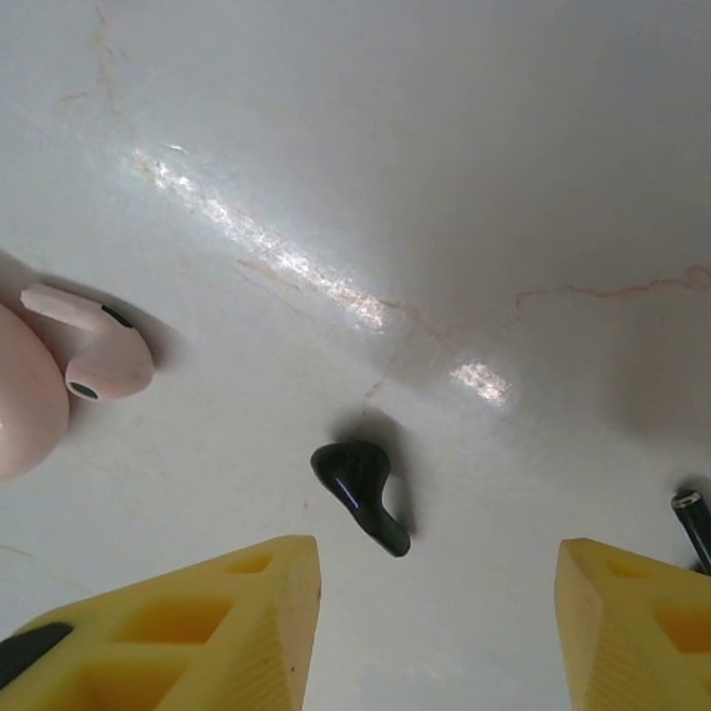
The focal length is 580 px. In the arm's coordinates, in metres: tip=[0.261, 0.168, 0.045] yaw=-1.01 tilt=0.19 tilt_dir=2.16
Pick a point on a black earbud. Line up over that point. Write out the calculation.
Black earbud: pixel (351, 470)
Going straight down, the gripper lands at: (466, 452)
Gap right in the image: about -0.022 m
Gap up in the image: about -0.001 m
Image right, in the arm's axes = (cos(yaw), sin(yaw)) = (cos(-1.01), sin(-1.01)) = (0.532, -0.847)
Image up, in the arm's axes = (-sin(yaw), cos(yaw)) = (0.847, 0.532)
Move = gap right * image right + gap up * image up = -0.022 * (0.532, -0.847) + (-0.001) * (0.847, 0.532) = (-0.013, 0.018) m
Target = tip + move = (0.261, 0.168) + (-0.013, 0.018) = (0.248, 0.186) m
Distance to move = sqrt((-0.013)^2 + 0.018^2) = 0.022 m
Lined up before moving (within 0.02 m)? 0.022 >= 0.02, so no
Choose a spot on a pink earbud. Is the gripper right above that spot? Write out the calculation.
Pink earbud: pixel (111, 369)
Going straight down, the gripper lands at: (466, 452)
Gap right in the image: about -0.071 m
Gap up in the image: about 0.017 m
Image right, in the arm's axes = (cos(yaw), sin(yaw)) = (cos(-1.01), sin(-1.01)) = (0.532, -0.847)
Image up, in the arm's axes = (-sin(yaw), cos(yaw)) = (0.847, 0.532)
Move = gap right * image right + gap up * image up = -0.071 * (0.532, -0.847) + 0.017 * (0.847, 0.532) = (-0.023, 0.069) m
Target = tip + move = (0.261, 0.168) + (-0.023, 0.069) = (0.238, 0.237) m
Distance to move = sqrt((-0.023)^2 + 0.069^2) = 0.073 m
Lined up (within 0.02 m)? 0.073 >= 0.02, so no
